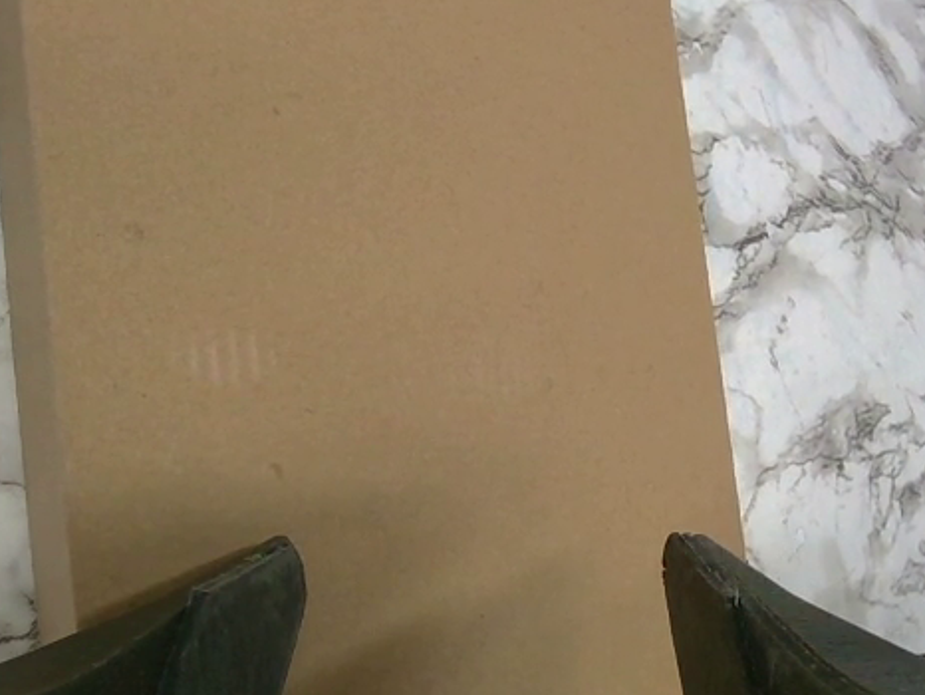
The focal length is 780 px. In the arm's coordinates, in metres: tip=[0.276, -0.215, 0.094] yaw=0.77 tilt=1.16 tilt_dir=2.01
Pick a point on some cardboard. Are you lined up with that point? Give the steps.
Cardboard: at (354, 231)
Spot straight below the gripper: (413, 557)
Offset right in the image ~ -0.018 m
Offset up in the image ~ 0.069 m
Image right, in the arm's axes = (cos(yaw), sin(yaw)) = (cos(0.77), sin(0.77)) = (0.718, 0.696)
Image up, in the arm's axes = (-sin(yaw), cos(yaw)) = (-0.696, 0.718)
Move = offset right * image right + offset up * image up = -0.018 * (0.718, 0.696) + 0.069 * (-0.696, 0.718) = (-0.061, 0.037) m
Goal = tip + move = (0.276, -0.215) + (-0.061, 0.037) = (0.215, -0.178) m
Length of the move = sqrt((-0.061)**2 + 0.037**2) = 0.071 m
Lined up (within 0.02 m)? 0.071 >= 0.02, so no
